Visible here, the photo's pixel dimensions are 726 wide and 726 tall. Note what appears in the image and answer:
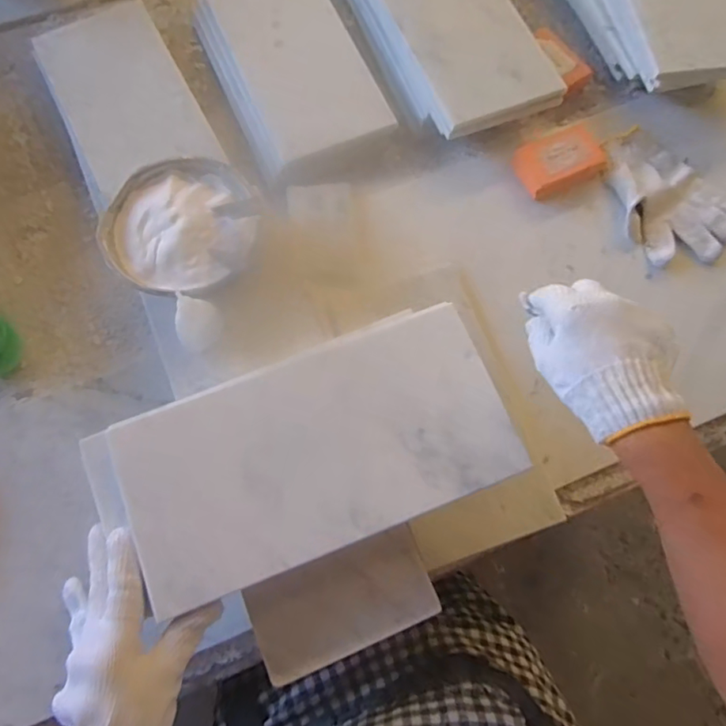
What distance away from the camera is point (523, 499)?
22.34 inches

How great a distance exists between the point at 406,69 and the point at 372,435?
511 mm

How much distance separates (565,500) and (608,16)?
2.039ft

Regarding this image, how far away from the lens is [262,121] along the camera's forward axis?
2.218ft

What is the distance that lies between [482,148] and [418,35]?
16.5cm

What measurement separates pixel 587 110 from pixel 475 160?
0.193 m

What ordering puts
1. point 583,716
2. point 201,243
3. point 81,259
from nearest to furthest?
point 201,243 → point 81,259 → point 583,716

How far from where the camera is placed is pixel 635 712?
1.279m

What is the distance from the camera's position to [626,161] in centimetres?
68.5

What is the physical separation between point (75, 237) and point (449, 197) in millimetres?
457

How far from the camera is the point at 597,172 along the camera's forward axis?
685mm

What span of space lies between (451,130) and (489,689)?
594 millimetres

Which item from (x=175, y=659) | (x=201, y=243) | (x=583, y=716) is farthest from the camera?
(x=583, y=716)

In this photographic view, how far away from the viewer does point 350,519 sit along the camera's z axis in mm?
402

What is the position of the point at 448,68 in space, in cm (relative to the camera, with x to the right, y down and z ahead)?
(10.3, -36.0, 66.6)

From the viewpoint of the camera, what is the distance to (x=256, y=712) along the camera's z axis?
0.535 m

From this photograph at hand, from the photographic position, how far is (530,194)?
2.173ft

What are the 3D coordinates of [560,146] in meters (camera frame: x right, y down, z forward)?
(0.240, -0.264, 0.673)

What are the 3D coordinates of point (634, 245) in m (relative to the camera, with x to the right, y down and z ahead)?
(0.323, -0.140, 0.661)

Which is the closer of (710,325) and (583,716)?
(710,325)

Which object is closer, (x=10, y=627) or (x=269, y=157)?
(x=10, y=627)

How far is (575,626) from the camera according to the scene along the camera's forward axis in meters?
1.366
